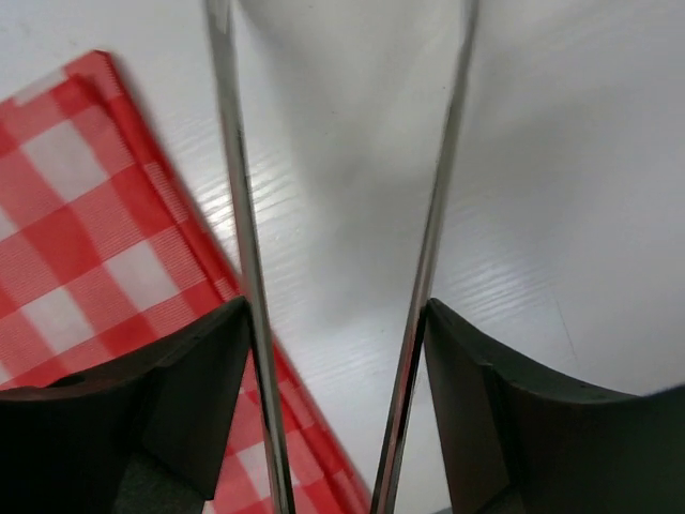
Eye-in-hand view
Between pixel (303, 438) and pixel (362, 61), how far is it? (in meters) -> ~0.197 meters
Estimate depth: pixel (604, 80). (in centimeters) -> ~19.6 centimeters
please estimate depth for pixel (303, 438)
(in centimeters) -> ~23.0 centimeters
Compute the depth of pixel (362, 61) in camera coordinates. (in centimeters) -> ~19.6 centimeters
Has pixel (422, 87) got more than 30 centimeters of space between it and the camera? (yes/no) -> no
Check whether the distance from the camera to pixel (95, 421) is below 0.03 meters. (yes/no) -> no
